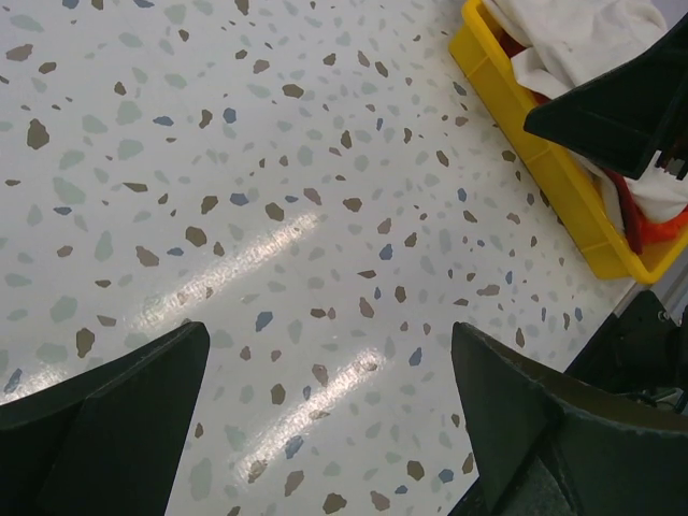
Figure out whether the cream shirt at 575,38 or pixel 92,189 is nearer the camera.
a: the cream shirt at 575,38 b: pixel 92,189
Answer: b
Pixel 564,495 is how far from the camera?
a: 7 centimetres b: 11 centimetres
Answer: a
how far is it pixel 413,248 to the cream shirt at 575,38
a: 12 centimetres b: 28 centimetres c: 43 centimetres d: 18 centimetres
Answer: b
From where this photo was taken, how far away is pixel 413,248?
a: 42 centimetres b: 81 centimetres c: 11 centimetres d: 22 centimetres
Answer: a
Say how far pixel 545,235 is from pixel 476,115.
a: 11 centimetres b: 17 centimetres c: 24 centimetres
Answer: b
